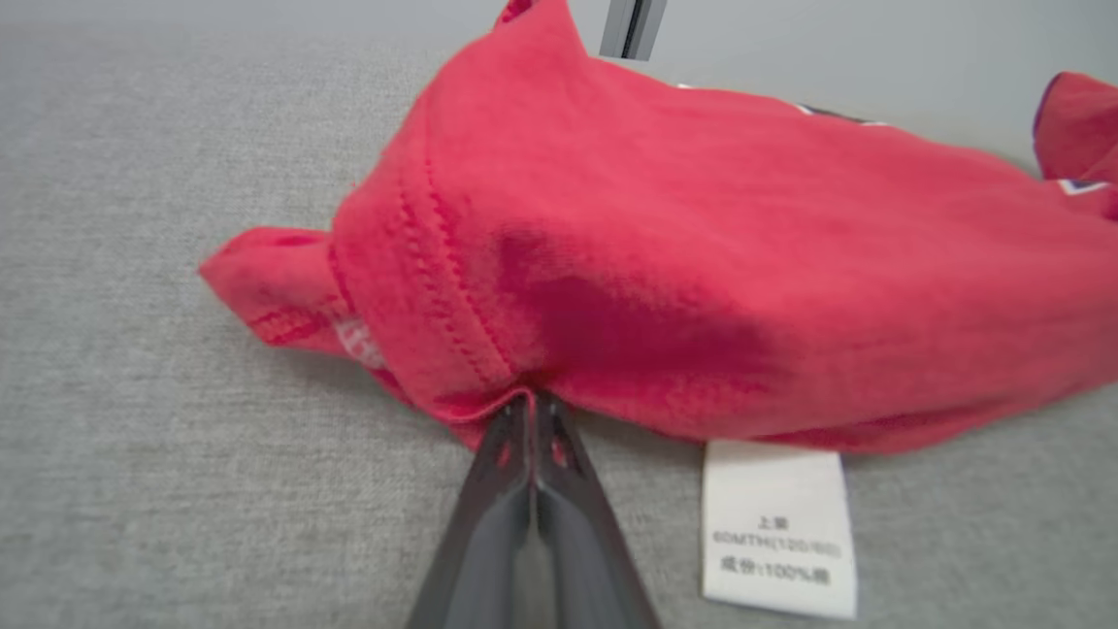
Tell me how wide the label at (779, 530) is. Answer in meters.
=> The label at (779, 530): about 0.031 meters.
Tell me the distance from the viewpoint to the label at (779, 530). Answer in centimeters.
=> Somewhere near 9.3 centimeters.
